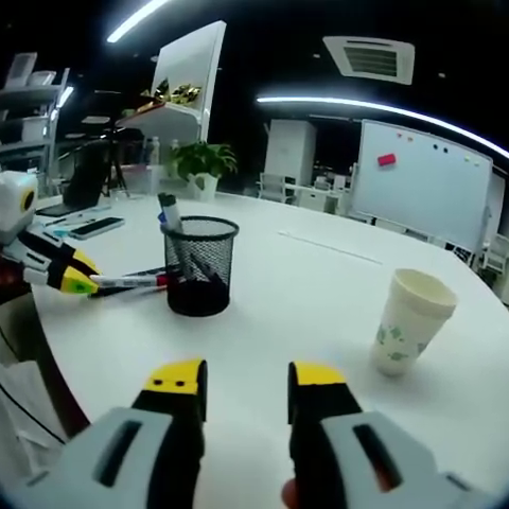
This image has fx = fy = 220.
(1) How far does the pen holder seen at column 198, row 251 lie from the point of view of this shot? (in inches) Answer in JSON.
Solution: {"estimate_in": 8.5}
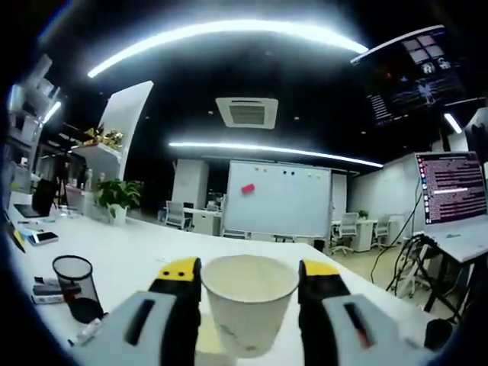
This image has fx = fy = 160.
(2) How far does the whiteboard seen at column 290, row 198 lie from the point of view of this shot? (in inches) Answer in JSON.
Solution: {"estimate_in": 50.7}
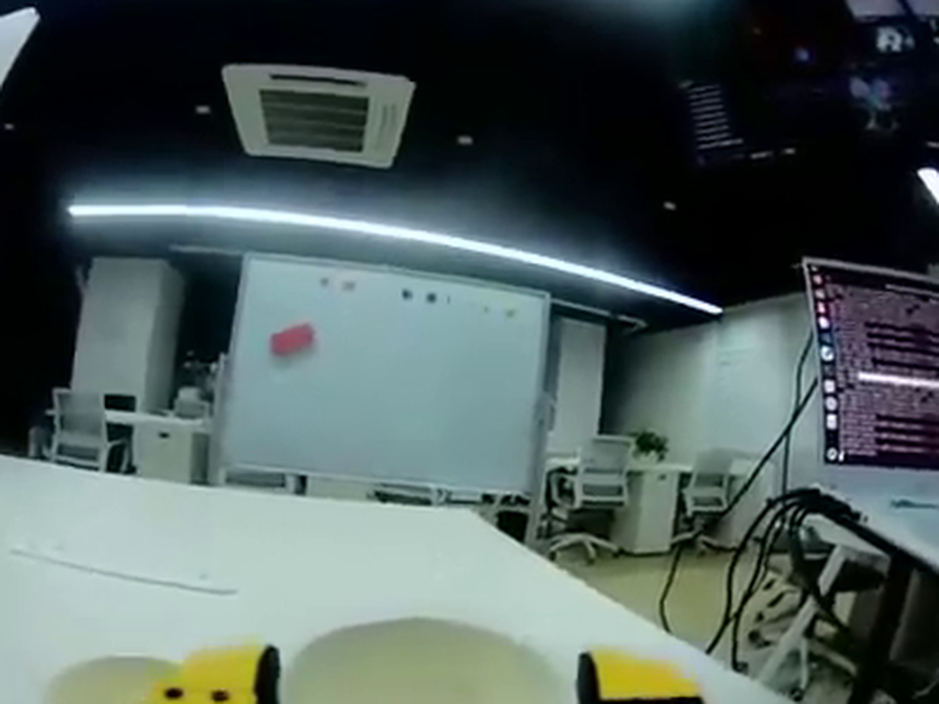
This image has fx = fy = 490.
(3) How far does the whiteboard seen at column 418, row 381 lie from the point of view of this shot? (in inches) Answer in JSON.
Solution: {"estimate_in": 52.7}
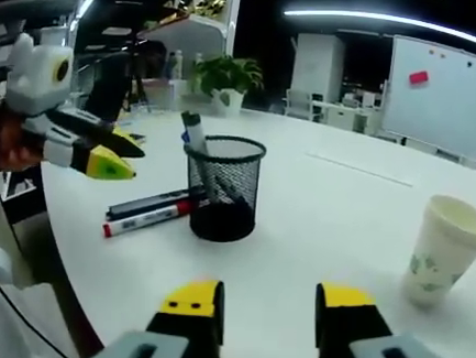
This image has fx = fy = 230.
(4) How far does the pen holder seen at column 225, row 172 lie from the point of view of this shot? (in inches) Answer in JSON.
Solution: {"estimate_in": 8.3}
